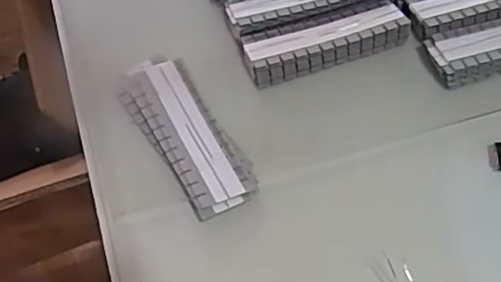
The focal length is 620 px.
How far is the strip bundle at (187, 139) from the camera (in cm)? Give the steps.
Edges: (138, 64), (234, 207)
True size ≈ 12.1 cm
Apparent size = √((234 − 138)² + (207 − 64)²) = 172 px
Distance from the camera = focal length × true size / apparent size = 620 × 12.1 / 172 = 43.6 cm
